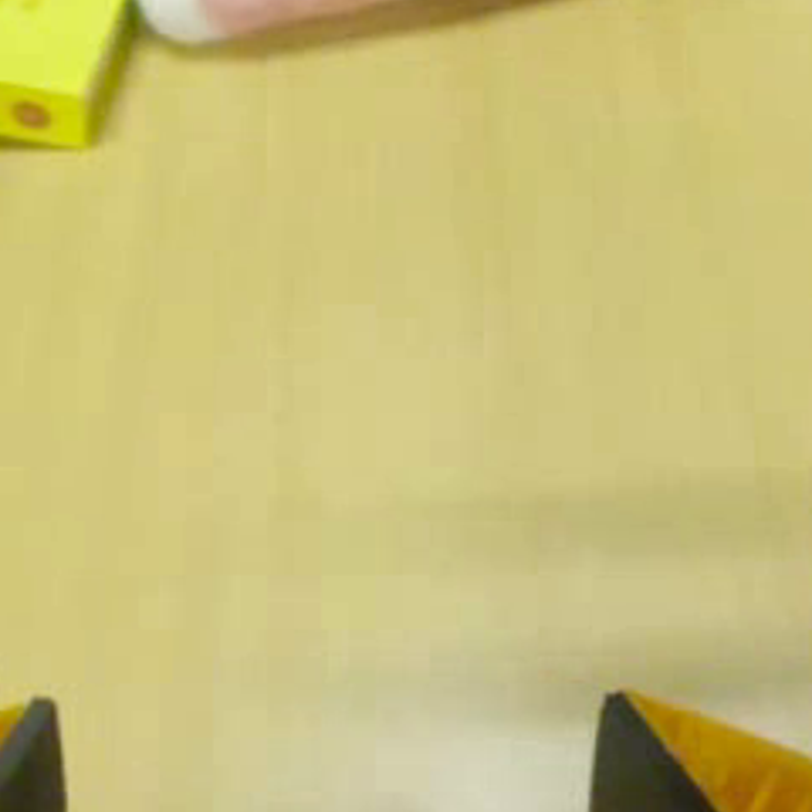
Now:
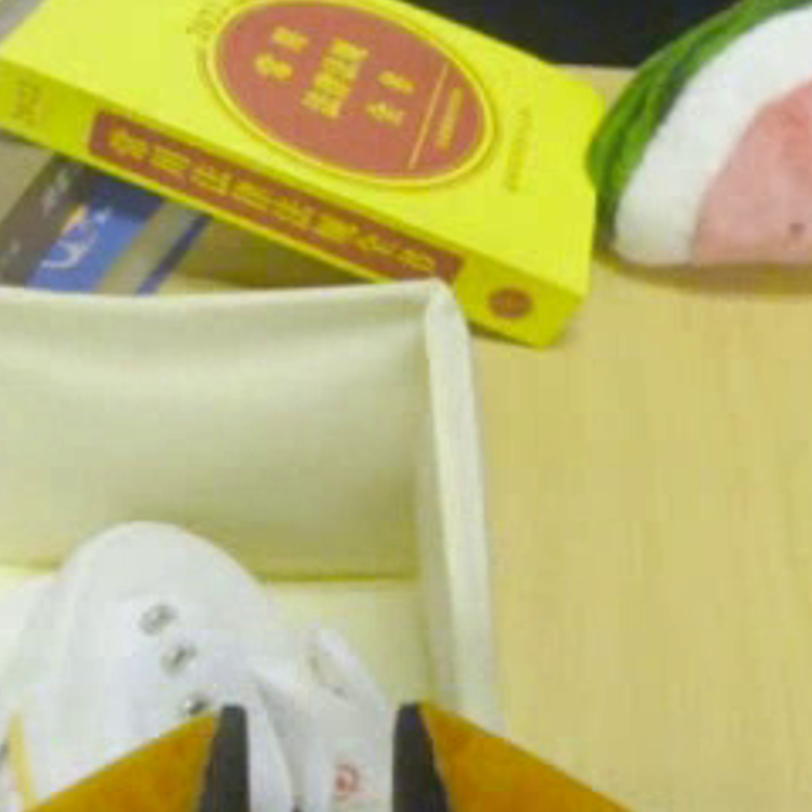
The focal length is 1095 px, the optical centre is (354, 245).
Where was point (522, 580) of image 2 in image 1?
[21, 376]
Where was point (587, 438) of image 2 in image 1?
[106, 231]
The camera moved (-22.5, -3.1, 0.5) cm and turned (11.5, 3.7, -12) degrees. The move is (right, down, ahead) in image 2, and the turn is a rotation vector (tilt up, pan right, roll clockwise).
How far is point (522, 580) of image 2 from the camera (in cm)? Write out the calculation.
In image 1: (21, 376)
Lens distortion: too large to triangulate
Estimated depth ≈ 36.3 cm
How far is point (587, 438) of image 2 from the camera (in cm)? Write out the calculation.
In image 1: (106, 231)
Lens distortion: too large to triangulate
Estimated depth ≈ 41.8 cm
